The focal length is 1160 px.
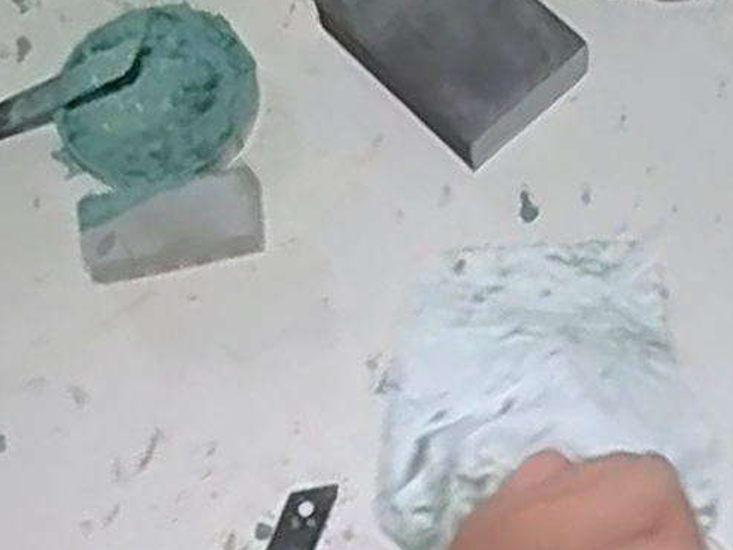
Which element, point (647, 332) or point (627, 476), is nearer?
point (627, 476)

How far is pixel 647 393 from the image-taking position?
0.415 metres

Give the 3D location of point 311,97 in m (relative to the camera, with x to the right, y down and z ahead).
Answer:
(-0.023, -0.077, 0.512)

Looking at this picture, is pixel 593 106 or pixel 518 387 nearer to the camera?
pixel 518 387

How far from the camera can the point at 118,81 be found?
0.510 metres

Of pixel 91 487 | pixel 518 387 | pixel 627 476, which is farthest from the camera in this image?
pixel 91 487

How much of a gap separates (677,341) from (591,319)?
0.035 meters

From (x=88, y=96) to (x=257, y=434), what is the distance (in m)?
0.163

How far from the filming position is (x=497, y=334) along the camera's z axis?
1.429 feet

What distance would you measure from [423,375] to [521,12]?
0.162 m

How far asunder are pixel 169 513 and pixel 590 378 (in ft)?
0.554

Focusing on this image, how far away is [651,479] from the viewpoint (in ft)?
1.156

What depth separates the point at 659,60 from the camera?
49.6 centimetres

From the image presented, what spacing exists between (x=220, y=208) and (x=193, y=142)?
0.133 ft

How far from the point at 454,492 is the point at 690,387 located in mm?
98

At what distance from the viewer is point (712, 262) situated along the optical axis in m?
0.456

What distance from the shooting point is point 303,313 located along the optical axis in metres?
0.473

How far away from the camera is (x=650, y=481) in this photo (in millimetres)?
352

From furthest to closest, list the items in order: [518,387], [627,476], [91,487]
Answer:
1. [91,487]
2. [518,387]
3. [627,476]

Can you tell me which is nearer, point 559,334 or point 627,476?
point 627,476

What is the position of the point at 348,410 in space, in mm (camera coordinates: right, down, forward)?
(-6, 53, 456)

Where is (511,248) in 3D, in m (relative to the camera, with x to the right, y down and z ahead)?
(0.059, -0.011, 0.465)

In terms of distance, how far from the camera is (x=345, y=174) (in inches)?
19.56
